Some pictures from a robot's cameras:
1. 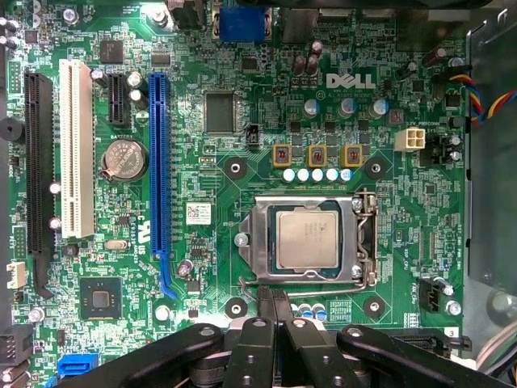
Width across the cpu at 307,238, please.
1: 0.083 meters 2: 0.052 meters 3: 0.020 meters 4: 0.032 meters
4
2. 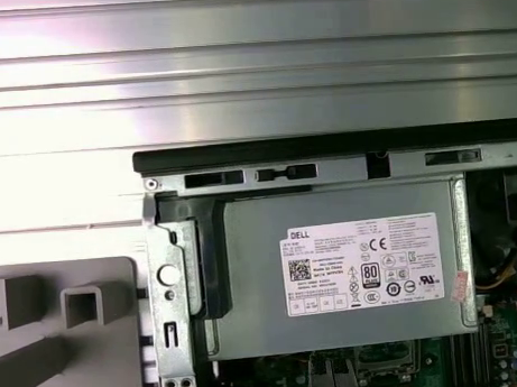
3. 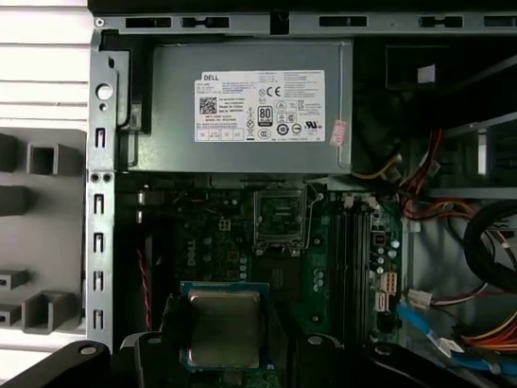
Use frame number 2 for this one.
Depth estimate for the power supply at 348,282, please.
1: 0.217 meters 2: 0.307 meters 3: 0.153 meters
1
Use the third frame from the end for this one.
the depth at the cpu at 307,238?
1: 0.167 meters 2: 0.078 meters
1
